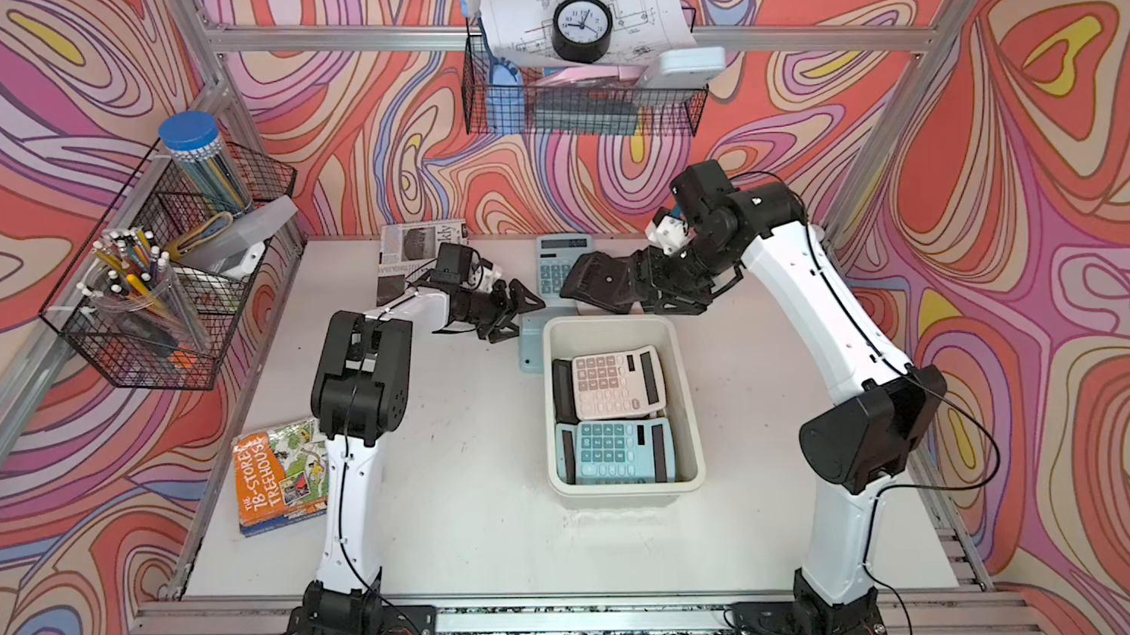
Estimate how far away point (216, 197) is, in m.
0.77
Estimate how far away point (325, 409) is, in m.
0.61
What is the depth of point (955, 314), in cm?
89.1
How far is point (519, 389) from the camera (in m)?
1.00
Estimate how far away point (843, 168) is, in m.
1.14
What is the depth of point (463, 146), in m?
1.10
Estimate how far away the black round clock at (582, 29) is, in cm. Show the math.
Real size ~ 8.6 cm
Endpoints: (552, 29), (612, 29)
Size in pixels = 612 - 552 = 60 px
Focal length ~ 560 px
Distance = focal length * real size / size in pixels = 560 * 8.6 / 60 = 80.3 cm
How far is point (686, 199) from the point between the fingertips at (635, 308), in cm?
19.5
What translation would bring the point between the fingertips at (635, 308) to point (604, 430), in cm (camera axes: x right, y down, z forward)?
-3.8, 19.4, 5.9
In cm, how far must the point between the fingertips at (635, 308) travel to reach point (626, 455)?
22.6
